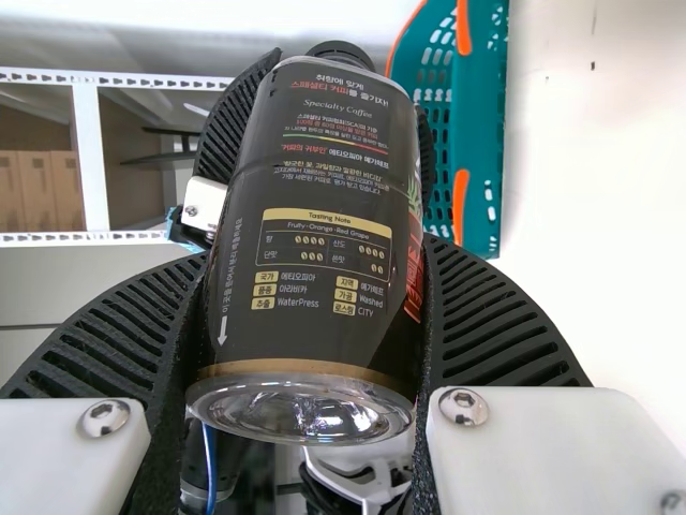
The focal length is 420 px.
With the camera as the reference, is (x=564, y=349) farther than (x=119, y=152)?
No

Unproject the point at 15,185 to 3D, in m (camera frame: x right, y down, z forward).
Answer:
(-0.793, -0.174, 1.006)

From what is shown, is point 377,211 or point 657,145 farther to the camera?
point 657,145

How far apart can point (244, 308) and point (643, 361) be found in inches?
13.49

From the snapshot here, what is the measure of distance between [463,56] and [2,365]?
3345 mm

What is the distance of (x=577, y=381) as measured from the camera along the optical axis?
2.89 inches

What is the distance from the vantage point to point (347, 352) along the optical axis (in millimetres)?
86

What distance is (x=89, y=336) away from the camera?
83 millimetres

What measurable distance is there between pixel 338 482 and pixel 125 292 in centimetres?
188.4

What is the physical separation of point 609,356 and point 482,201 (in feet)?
0.703

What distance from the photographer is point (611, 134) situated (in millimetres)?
335

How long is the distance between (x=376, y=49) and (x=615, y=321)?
96.8 centimetres

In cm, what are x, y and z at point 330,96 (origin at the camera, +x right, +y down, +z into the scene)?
(-0.4, -4.4, 11.4)

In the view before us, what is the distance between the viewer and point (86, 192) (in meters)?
1.004

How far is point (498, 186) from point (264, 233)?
45.1 cm

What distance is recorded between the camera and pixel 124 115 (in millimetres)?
1185

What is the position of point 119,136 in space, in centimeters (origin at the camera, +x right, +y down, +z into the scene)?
(-60.4, -32.4, 112.5)

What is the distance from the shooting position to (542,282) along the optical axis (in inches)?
16.88

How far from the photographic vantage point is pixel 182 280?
10.1 cm

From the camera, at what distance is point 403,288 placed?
9.9 centimetres

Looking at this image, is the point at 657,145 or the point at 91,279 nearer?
the point at 657,145

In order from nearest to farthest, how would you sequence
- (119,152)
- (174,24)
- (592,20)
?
1. (592,20)
2. (174,24)
3. (119,152)

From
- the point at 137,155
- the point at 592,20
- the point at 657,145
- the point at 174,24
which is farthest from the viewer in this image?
the point at 137,155
